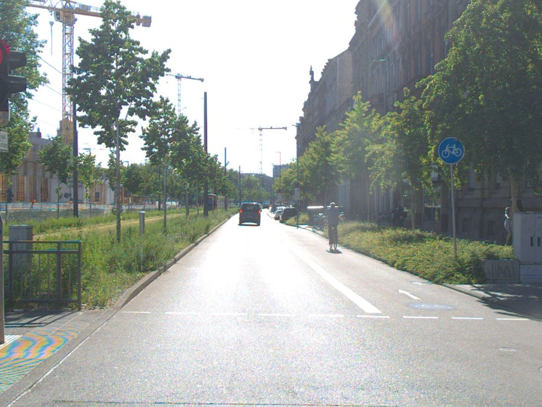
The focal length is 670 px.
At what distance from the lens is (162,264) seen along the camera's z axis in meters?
15.1

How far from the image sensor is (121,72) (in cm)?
1632

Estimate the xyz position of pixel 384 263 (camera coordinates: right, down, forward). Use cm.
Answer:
(334, 170, 1976)

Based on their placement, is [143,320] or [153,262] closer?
[143,320]

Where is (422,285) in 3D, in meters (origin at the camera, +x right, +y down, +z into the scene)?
(3.16, 1.63, 13.96)

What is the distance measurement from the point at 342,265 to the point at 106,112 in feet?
24.5

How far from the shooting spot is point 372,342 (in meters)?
7.76

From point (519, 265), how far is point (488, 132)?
2872 millimetres

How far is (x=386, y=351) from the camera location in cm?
736

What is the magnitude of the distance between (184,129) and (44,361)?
20460mm

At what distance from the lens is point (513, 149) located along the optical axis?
593 inches

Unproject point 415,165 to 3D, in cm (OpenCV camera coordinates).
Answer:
(558, -140, 2590)

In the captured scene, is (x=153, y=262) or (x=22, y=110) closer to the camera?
(x=153, y=262)

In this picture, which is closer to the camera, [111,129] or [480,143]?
[480,143]

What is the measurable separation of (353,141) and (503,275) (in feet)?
69.8

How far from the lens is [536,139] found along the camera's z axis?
51.0ft

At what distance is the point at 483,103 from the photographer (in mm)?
14947

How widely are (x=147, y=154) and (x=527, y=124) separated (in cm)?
1584

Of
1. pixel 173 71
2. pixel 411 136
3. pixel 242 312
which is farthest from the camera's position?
pixel 411 136

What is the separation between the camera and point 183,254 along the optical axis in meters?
20.3

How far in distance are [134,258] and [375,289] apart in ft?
16.7

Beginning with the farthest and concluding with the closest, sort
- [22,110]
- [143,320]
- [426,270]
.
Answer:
[22,110] > [426,270] > [143,320]

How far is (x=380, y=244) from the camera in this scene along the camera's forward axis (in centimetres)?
2330
